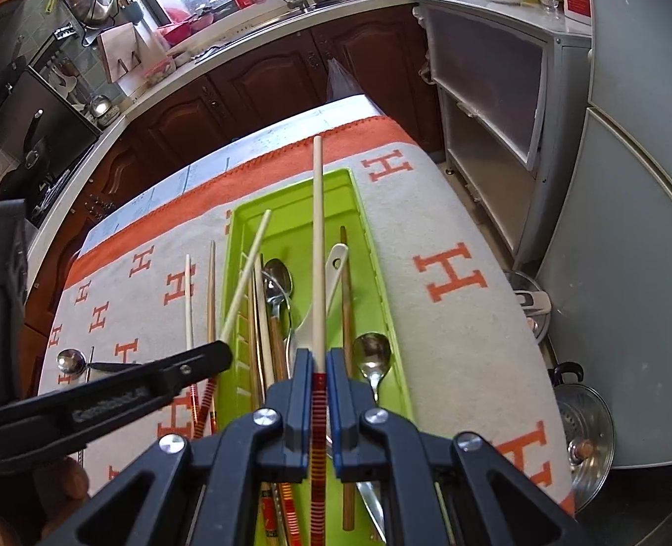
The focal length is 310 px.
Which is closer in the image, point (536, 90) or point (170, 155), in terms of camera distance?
point (536, 90)

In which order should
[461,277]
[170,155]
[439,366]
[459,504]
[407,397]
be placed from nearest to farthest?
[459,504] → [407,397] → [439,366] → [461,277] → [170,155]

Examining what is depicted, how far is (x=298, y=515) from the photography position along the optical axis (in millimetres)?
152

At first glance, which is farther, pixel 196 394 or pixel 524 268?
pixel 524 268

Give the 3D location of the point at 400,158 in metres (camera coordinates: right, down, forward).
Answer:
(0.072, -0.126, 0.313)

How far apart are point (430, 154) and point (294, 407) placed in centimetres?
126.8

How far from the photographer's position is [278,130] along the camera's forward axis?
447 mm

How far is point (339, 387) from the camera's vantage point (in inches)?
3.71

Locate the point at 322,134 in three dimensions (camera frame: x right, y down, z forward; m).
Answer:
(-0.016, -0.189, 0.383)

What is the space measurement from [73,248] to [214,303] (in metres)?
0.609

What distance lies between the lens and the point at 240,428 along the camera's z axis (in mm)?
72

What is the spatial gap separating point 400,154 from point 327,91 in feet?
2.525

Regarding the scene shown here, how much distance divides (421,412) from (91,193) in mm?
927

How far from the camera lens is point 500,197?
778mm

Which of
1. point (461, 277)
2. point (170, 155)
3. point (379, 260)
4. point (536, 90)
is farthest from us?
point (170, 155)

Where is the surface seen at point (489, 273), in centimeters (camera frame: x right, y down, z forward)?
(12.0, 0.0, 21.5)

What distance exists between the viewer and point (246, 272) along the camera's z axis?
0.236 m

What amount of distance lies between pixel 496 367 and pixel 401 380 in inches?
3.09

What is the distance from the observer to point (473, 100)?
661mm

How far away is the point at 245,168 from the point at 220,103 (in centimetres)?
69.0

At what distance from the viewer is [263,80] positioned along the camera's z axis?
83.8 centimetres

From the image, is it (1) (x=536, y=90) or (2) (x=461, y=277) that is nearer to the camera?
(2) (x=461, y=277)

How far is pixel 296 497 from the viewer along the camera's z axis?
0.161 m
